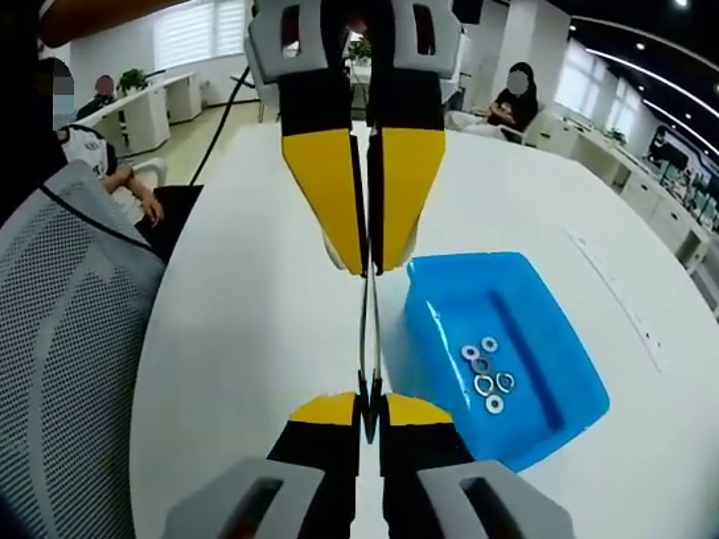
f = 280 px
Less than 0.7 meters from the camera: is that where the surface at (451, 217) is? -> Yes
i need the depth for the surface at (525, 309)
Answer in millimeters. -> 223
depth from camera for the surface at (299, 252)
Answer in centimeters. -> 28.1
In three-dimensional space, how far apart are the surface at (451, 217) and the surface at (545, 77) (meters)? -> 4.543
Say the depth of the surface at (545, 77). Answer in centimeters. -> 274.4
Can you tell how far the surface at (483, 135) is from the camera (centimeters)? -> 174.4
